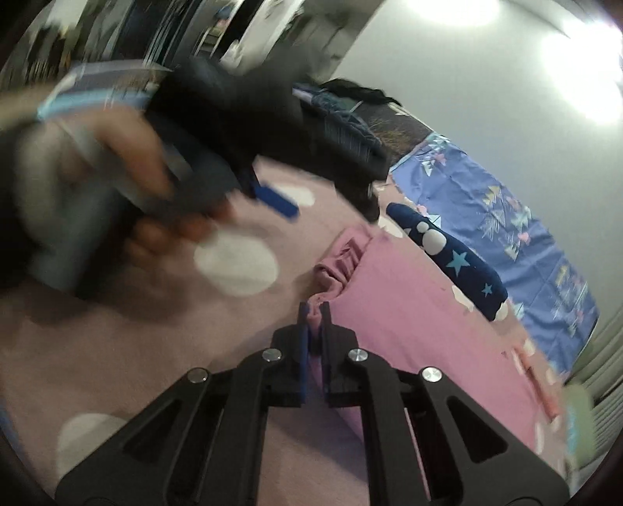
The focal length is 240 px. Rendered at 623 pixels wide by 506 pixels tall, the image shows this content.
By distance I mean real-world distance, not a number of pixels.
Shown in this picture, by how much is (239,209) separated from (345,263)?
0.378 ft

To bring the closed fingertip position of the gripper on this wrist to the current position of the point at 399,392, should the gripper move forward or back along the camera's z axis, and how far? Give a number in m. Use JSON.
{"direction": "back", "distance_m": 0.073}

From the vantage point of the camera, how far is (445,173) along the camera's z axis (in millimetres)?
990

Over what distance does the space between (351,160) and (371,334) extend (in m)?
0.121

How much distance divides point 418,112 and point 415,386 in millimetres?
1516

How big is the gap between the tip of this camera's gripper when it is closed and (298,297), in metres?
0.050

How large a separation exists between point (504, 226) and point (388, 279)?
100.9 centimetres

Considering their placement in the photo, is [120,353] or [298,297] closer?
[120,353]

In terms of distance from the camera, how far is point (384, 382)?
0.062 metres

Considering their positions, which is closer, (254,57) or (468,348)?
(468,348)

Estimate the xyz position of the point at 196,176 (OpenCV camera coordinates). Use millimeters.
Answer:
(-51, -31, 94)

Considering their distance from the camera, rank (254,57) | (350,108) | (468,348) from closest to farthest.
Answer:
(468,348) → (350,108) → (254,57)

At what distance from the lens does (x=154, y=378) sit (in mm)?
86

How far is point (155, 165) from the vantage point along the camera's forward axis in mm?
80

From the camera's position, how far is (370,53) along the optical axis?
132.9cm

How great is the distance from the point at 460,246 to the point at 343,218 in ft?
1.029

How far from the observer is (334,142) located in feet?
0.329

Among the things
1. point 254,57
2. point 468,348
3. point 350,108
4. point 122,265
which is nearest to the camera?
point 122,265

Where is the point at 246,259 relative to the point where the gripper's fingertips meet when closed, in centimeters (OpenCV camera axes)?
(-5.3, -2.6, 5.4)

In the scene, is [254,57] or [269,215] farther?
[254,57]

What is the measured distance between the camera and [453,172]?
97.4 cm

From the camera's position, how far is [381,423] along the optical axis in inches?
1.81

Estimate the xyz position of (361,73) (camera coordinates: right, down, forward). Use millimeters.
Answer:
(363, -1259, 1388)

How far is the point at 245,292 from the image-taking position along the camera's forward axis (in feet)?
0.522

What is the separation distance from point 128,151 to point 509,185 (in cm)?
138.0

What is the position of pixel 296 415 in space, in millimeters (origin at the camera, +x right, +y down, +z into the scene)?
(-8, 92, 107)

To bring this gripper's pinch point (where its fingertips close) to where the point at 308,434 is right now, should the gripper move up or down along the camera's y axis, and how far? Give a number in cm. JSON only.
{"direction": "down", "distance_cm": 6.6}
